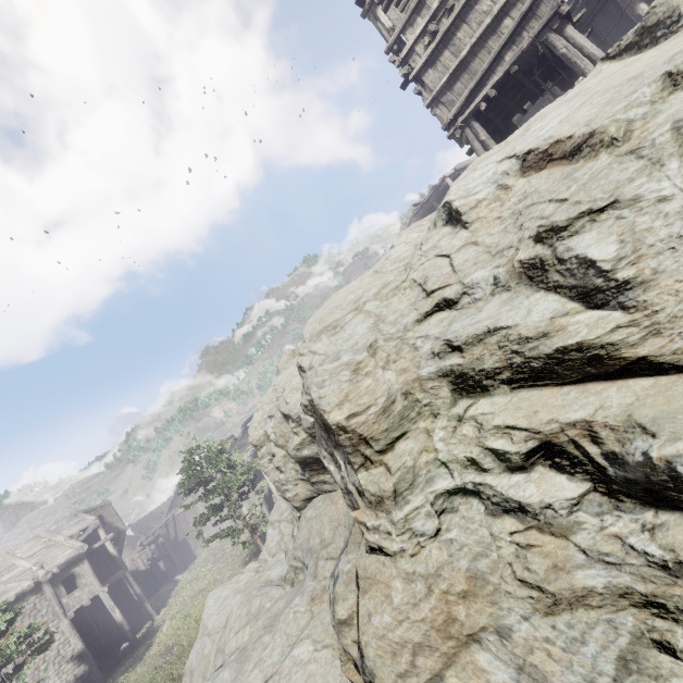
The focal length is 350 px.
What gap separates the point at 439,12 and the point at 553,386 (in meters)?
12.6

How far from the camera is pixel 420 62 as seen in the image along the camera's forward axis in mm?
11060

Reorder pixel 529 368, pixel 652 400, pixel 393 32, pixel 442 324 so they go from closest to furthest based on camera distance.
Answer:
pixel 652 400 < pixel 529 368 < pixel 442 324 < pixel 393 32

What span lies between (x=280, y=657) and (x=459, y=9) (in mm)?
16463

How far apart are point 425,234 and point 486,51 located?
859cm

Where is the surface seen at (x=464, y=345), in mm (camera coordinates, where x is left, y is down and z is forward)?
(-1311, 43, 3685)

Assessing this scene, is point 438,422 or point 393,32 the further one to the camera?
point 393,32

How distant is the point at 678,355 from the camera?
108 inches

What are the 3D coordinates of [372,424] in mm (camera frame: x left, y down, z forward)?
(-366, 983, 4101)

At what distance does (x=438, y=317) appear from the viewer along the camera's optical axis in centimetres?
439

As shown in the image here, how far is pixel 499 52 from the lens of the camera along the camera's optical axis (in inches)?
383

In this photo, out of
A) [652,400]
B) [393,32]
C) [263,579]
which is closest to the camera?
[652,400]

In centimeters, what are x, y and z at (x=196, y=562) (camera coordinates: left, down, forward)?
(1467, 2240, 3541)

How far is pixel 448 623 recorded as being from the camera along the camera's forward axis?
338 cm

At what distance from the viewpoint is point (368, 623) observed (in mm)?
3771

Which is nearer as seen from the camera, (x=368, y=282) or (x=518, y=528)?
(x=518, y=528)

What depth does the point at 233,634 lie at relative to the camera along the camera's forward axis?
9.44 m

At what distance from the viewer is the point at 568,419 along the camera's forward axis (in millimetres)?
3110

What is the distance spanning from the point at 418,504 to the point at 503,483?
0.94m

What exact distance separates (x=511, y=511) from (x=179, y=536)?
4693cm

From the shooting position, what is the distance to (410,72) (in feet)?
37.8

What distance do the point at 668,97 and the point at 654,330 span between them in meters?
2.30

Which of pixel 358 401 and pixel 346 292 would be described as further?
pixel 346 292
